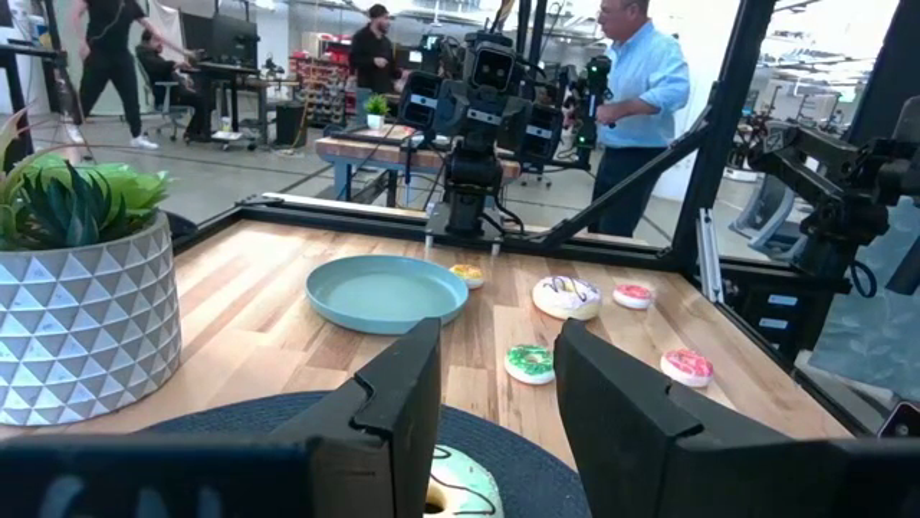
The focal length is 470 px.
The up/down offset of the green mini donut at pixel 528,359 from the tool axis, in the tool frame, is 7.2 inches down.
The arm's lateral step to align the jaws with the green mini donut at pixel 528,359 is 2.0 inches right.
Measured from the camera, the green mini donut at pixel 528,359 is 17.5 inches away.
